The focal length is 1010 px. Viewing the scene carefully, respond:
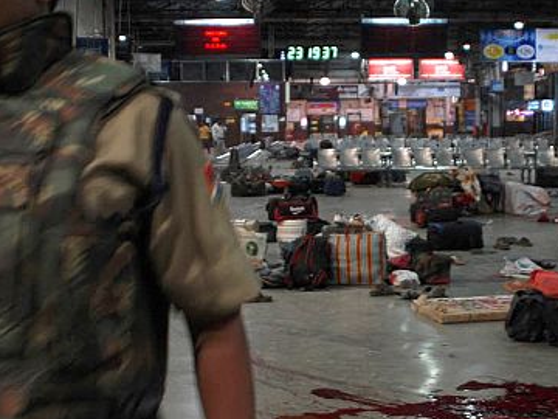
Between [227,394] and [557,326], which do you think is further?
[557,326]

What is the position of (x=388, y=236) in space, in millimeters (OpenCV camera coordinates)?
(1281, 318, 11813)

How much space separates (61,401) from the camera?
1.37 meters

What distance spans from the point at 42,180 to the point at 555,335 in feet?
21.2

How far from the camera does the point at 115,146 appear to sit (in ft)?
4.60

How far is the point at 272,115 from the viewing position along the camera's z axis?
52488mm

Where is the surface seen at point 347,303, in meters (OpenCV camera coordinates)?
(0.64, 0.87, 9.32)

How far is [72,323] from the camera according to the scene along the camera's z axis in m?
1.39

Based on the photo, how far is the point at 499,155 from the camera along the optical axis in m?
24.5

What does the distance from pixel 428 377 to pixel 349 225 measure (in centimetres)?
509

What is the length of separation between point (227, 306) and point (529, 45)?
36.9 m

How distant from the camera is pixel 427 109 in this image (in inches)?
2356

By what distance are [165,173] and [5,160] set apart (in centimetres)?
21

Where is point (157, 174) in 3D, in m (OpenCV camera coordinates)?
(-0.17, -0.05, 1.42)

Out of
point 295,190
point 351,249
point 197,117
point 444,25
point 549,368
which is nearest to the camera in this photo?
point 549,368

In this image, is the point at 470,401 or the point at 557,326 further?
the point at 557,326

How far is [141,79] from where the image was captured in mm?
1494

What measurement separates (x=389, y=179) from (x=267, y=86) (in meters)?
22.7

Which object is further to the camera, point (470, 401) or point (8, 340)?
point (470, 401)

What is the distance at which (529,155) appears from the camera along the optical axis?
79.7 ft

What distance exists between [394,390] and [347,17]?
41254mm

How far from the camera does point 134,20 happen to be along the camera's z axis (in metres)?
48.2

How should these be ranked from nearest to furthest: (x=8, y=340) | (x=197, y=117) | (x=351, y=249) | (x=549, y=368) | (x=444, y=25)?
(x=8, y=340), (x=549, y=368), (x=351, y=249), (x=444, y=25), (x=197, y=117)
